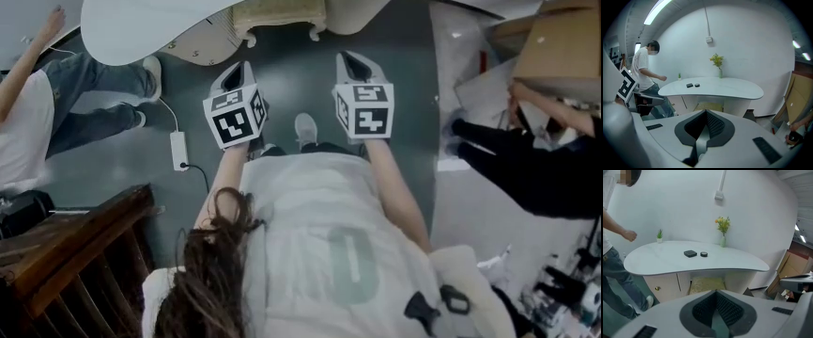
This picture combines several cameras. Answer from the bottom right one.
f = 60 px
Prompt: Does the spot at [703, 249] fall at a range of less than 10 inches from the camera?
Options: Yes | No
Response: No

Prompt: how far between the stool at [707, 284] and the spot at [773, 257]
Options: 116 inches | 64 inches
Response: 64 inches

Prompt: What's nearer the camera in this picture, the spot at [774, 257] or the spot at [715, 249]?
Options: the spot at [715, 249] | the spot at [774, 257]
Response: the spot at [715, 249]

